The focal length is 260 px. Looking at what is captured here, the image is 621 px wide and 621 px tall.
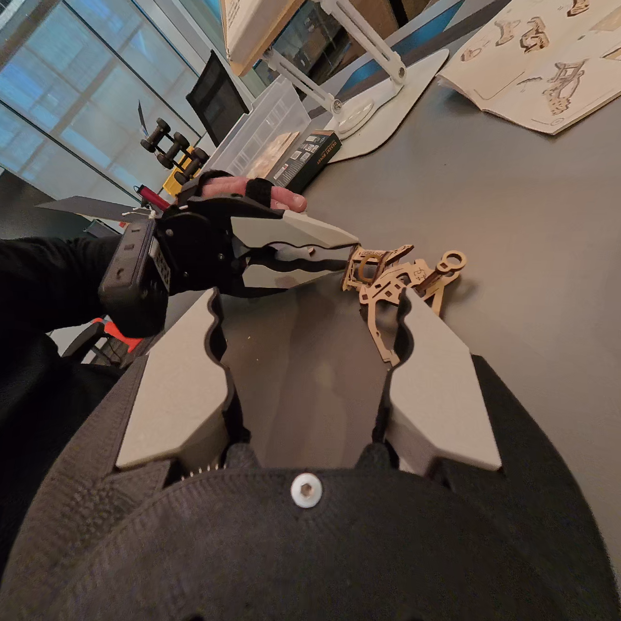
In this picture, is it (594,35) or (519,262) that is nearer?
(519,262)

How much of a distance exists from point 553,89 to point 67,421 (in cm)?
48.0

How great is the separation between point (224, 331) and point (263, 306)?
0.241ft

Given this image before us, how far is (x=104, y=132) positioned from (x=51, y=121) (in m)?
0.59

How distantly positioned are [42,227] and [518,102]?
13.303 ft

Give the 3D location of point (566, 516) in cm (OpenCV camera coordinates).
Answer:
(4.9, 3.9, 5.0)

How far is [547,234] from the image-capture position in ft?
0.47

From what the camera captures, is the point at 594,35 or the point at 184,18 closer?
the point at 594,35

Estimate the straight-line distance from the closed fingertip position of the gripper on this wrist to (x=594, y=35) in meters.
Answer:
0.27

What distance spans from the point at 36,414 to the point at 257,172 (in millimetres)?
557

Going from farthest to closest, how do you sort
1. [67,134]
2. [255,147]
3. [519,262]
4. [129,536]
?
[67,134] > [255,147] > [519,262] > [129,536]

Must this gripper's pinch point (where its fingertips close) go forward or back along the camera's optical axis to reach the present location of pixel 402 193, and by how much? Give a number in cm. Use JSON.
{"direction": "forward", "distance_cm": 9.1}

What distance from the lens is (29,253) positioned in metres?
0.31

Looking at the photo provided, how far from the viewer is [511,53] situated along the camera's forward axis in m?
0.22

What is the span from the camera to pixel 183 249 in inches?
8.54

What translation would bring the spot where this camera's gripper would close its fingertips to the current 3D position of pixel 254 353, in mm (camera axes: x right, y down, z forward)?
(-58, 59, 118)

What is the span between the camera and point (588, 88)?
169 mm

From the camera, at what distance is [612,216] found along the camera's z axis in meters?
0.13

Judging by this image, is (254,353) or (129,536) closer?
(129,536)

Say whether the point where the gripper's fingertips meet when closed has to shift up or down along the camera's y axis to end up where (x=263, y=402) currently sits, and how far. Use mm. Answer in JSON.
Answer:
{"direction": "down", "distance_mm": 94}

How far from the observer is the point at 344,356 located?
19.1 centimetres

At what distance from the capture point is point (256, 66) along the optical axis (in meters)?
4.33

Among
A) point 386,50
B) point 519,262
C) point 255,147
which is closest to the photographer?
point 519,262

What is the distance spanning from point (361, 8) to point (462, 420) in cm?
388.3

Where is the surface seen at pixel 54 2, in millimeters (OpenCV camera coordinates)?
(-3241, -3904, 3298)

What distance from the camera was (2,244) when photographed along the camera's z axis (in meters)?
0.30

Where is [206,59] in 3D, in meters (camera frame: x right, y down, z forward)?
(-1.646, -3.975, 4.123)
